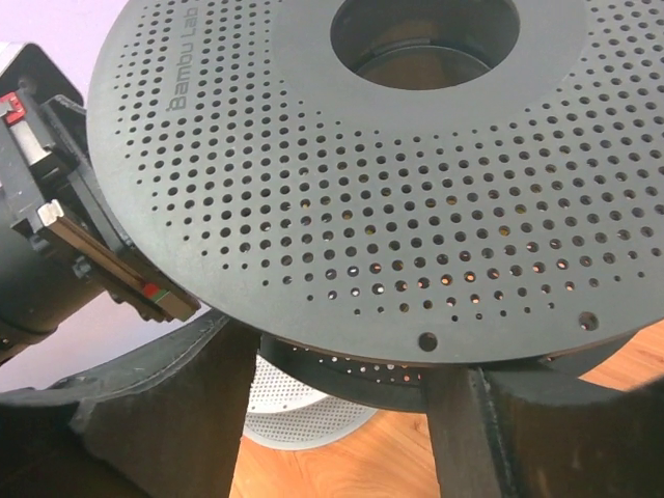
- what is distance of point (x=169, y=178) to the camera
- 0.11 metres
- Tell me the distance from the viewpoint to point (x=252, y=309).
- 0.09 metres
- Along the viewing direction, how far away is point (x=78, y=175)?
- 0.17 metres
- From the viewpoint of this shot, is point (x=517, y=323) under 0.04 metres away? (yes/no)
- no
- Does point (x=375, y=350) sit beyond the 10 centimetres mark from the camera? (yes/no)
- no
